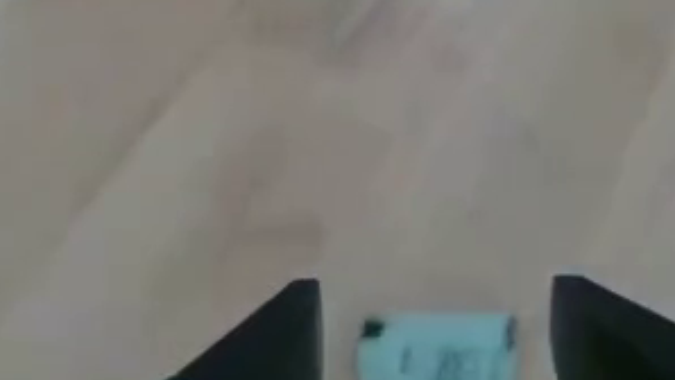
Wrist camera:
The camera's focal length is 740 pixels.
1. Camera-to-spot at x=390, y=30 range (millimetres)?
165 mm
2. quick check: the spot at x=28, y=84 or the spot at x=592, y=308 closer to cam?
the spot at x=592, y=308
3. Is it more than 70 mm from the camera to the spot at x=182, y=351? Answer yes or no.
yes
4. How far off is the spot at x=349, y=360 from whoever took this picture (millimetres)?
137 mm
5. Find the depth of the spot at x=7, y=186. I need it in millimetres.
146 mm
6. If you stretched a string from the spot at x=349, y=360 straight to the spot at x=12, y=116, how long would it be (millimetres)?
85 mm
